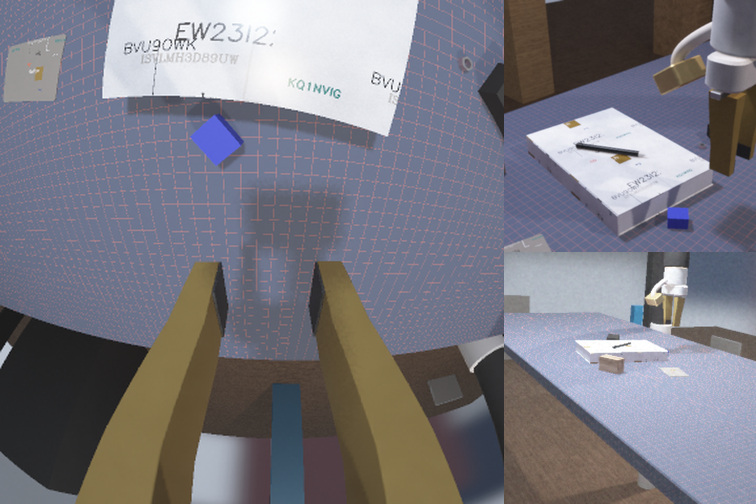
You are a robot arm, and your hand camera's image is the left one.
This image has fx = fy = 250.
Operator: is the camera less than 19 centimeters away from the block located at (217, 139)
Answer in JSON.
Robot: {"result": true}
